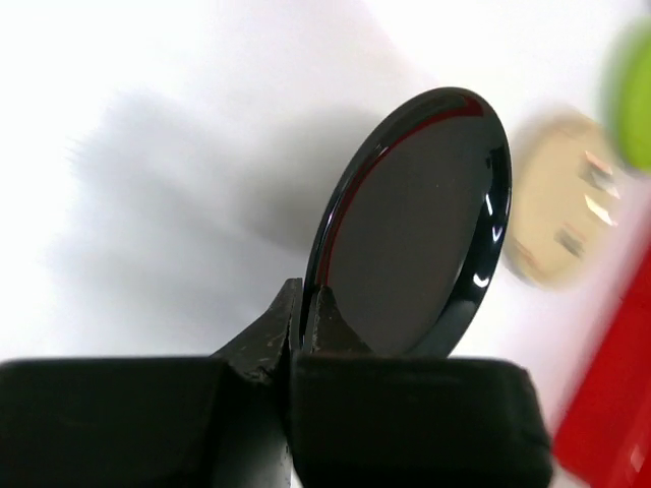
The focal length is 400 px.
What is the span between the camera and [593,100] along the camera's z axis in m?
0.359

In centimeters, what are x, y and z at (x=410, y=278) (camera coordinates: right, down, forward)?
(4.1, 1.5, 19.3)

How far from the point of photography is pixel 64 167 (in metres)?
0.179

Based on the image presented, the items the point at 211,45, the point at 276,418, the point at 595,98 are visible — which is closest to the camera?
the point at 276,418

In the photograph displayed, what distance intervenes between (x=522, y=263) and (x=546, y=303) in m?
0.074

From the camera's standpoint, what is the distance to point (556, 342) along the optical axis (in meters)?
0.408

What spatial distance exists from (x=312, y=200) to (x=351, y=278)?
9.2 cm

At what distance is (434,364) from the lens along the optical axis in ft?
0.112

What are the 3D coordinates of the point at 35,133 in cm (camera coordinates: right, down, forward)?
(-12.6, -5.0, 17.2)

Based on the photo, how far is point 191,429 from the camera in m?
0.034

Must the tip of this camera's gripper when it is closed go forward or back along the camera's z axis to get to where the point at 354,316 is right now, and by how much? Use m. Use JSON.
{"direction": "forward", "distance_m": 0.022}

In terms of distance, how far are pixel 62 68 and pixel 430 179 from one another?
0.169 m

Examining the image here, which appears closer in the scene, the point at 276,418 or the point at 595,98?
the point at 276,418

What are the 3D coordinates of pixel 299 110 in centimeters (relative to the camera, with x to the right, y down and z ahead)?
(-1.5, -7.8, 22.8)

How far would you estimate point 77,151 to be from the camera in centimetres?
18.0

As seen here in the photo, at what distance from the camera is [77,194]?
0.603 feet

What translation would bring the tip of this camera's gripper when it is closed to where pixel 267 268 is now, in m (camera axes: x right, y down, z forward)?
(-0.029, -0.004, 0.088)

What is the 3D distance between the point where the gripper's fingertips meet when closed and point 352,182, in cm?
4.4

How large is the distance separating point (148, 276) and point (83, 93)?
9.0 cm

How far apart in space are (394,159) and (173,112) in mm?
113

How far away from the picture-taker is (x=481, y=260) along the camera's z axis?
225mm

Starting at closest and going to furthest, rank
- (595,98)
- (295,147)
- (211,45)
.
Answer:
(211,45) → (295,147) → (595,98)

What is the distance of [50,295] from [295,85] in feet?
0.539

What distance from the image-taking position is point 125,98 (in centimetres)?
18.6

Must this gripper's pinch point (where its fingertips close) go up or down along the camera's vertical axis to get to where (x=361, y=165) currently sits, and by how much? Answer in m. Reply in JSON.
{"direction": "up", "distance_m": 0.044}

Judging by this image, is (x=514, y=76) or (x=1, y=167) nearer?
(x=1, y=167)
